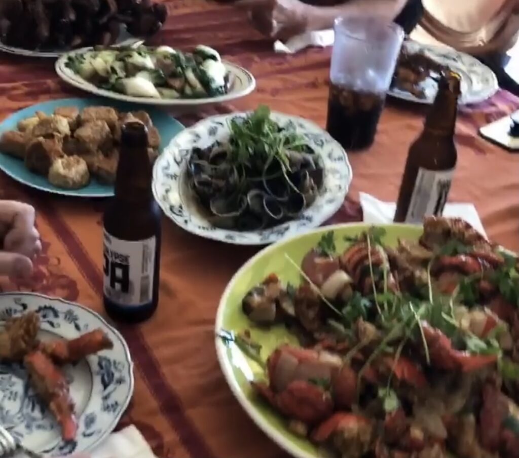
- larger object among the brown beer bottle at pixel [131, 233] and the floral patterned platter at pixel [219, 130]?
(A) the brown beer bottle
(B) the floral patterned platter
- (B) the floral patterned platter
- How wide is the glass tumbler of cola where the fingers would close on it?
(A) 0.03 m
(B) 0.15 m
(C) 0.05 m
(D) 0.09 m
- (D) 0.09 m
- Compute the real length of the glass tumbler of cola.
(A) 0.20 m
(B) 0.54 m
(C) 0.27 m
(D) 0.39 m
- (A) 0.20 m
